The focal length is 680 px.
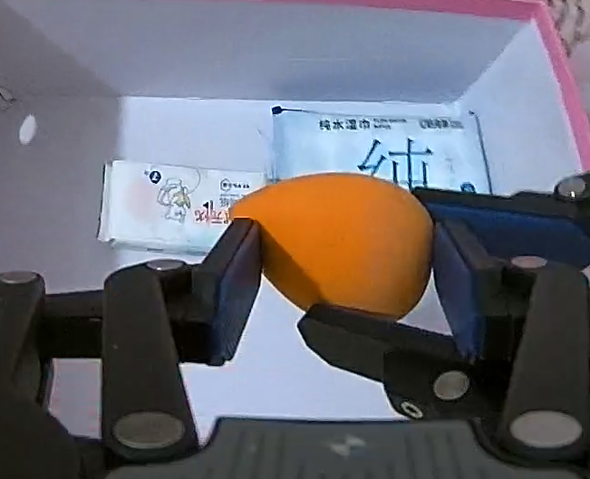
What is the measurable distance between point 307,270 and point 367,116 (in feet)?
0.75

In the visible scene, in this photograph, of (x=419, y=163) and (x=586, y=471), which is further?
(x=419, y=163)

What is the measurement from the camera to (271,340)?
0.34 m

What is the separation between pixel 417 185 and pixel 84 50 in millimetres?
187

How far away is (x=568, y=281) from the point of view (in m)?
0.10

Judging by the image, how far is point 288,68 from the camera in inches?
13.66

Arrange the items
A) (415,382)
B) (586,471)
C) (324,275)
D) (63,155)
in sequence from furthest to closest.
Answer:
(63,155) → (324,275) → (415,382) → (586,471)

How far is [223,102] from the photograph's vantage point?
375mm

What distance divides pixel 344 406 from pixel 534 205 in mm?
202

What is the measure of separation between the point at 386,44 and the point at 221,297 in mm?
254

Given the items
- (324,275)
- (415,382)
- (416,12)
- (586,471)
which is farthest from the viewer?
(416,12)

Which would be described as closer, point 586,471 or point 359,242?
point 586,471

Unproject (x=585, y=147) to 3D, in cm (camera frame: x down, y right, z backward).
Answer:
(-3.9, 13.5, -29.3)

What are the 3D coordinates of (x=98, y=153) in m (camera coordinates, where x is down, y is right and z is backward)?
(-0.043, -0.106, -0.351)

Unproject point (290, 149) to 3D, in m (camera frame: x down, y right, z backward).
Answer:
(-0.048, -0.002, -0.360)

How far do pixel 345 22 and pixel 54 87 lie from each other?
0.526 feet

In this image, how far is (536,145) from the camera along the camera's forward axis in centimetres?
33.2

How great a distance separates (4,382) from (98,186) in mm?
283

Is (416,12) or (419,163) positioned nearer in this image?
(416,12)

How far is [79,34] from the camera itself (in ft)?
0.99

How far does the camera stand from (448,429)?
0.217 feet

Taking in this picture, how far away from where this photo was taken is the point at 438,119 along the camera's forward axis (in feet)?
1.22

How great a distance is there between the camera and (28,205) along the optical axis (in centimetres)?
33.4
